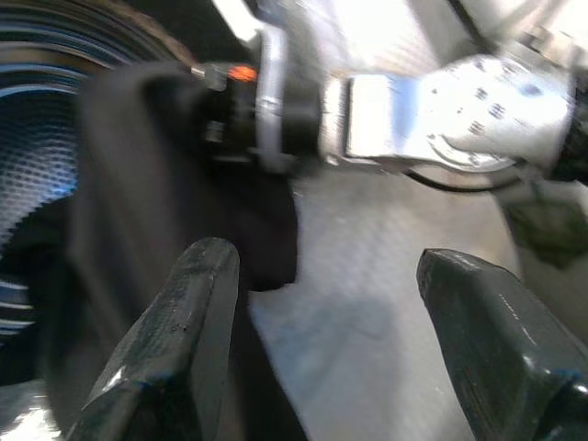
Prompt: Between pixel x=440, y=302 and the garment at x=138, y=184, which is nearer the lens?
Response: pixel x=440, y=302

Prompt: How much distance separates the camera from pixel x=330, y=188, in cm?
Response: 27.7

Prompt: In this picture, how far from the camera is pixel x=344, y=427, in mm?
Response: 250

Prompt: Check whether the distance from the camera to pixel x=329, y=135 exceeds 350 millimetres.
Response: No

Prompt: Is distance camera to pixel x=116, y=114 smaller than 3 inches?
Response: No

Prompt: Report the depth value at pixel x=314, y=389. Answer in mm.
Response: 245

